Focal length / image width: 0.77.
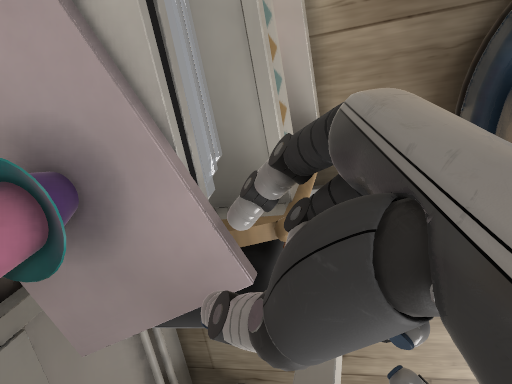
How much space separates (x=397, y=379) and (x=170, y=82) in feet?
0.799

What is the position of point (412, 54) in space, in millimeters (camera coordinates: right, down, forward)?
(265, -233, 672)

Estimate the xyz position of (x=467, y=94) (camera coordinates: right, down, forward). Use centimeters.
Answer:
(32.0, -14.7, 59.9)

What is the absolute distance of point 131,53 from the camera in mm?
258

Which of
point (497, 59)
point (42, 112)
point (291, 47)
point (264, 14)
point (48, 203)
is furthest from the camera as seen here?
point (291, 47)

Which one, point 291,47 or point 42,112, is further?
point 291,47

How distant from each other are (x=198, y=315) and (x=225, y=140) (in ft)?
0.578

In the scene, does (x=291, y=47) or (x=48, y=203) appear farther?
(x=291, y=47)

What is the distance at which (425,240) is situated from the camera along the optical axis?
0.095 m

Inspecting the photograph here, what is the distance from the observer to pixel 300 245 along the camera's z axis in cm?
11.9

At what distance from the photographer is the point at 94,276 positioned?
31.8cm

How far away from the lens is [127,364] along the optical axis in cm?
84.8

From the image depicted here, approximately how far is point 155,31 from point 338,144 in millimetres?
174

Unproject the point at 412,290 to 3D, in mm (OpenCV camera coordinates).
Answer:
(38, 24, 96)

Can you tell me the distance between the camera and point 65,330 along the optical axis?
13.80 inches

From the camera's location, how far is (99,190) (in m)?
0.286

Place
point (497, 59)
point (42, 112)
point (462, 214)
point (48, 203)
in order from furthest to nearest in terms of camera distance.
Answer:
point (497, 59)
point (42, 112)
point (48, 203)
point (462, 214)

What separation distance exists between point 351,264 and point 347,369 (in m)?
0.957

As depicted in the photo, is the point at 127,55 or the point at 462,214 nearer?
the point at 462,214

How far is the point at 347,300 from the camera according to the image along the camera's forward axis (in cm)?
10.6

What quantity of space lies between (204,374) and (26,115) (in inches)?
38.00

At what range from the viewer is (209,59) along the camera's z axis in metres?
0.376
